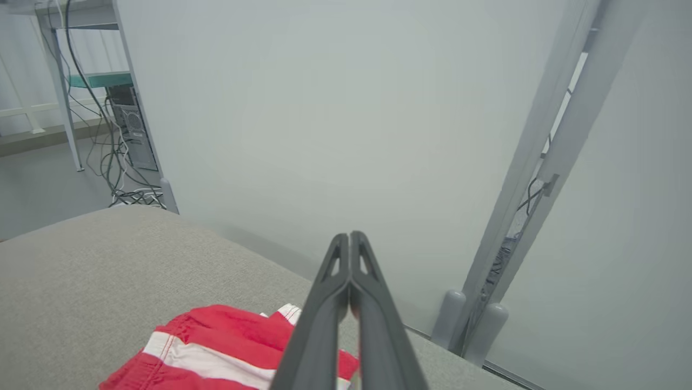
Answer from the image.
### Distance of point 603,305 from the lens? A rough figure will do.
Roughly 39 cm.

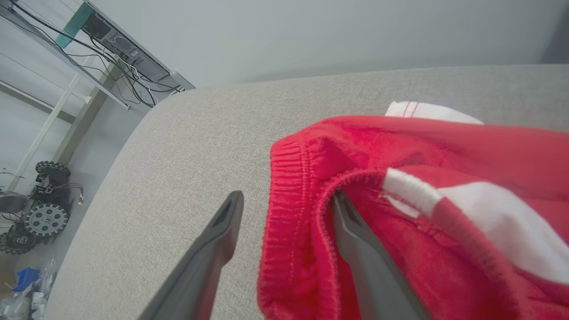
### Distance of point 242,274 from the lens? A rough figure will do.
Roughly 16 cm.

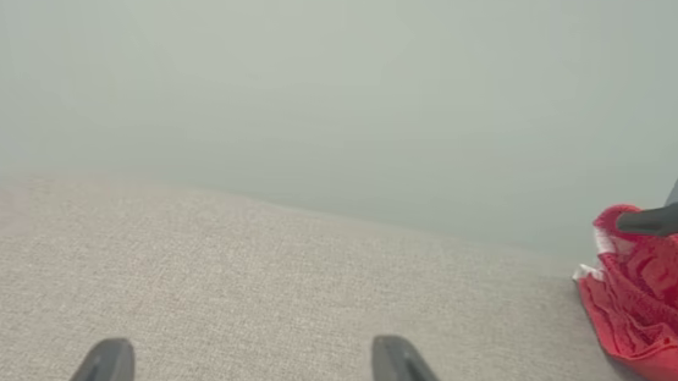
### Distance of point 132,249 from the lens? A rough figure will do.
Roughly 36 cm.

